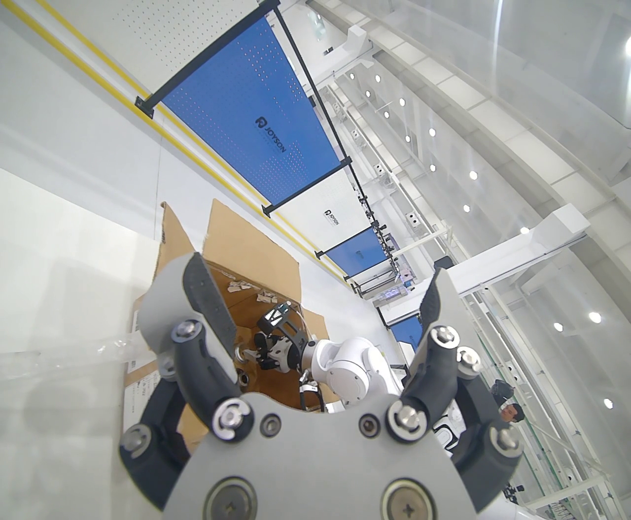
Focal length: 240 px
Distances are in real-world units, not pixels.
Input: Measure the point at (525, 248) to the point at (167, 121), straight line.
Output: Approximately 25.7 feet.
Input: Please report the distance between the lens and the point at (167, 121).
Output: Approximately 5.9 feet.
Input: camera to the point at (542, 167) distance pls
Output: Approximately 19.1 feet.
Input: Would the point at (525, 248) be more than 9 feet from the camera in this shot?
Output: Yep.
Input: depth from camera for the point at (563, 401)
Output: Approximately 20.7 feet.
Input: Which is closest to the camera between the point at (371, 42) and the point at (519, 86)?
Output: The point at (519, 86).
